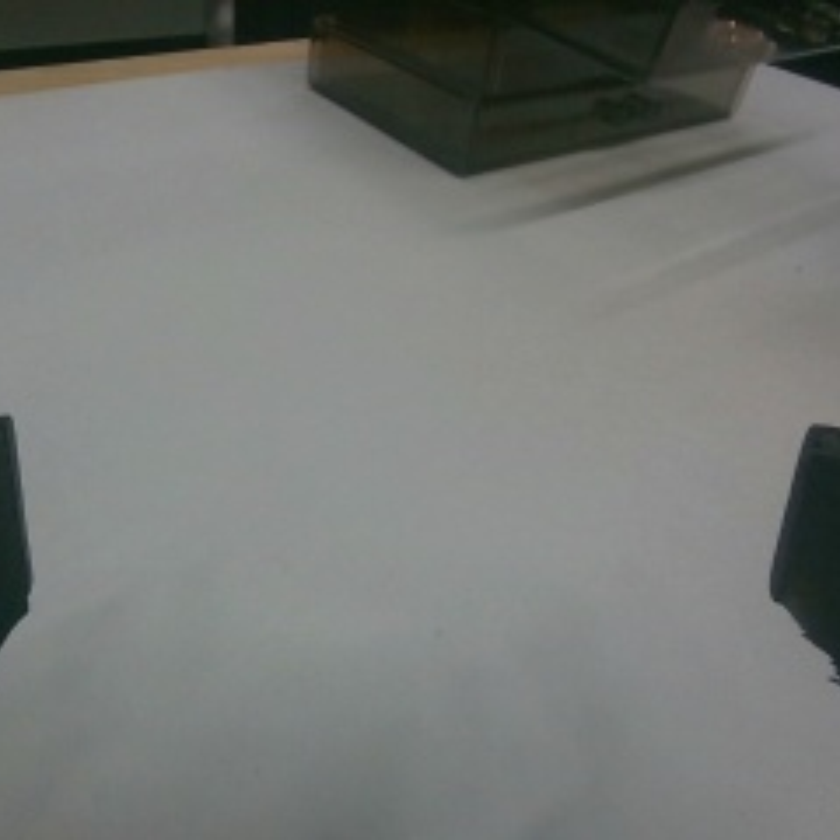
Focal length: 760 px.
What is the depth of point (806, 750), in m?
0.16
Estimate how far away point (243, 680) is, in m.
0.16
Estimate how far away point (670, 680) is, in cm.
16.8
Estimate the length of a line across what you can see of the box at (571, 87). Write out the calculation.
True size ≈ 25.9 cm
Endpoints: (313, 87), (743, 87)
Size in pixels = 743 - 313 = 430 px
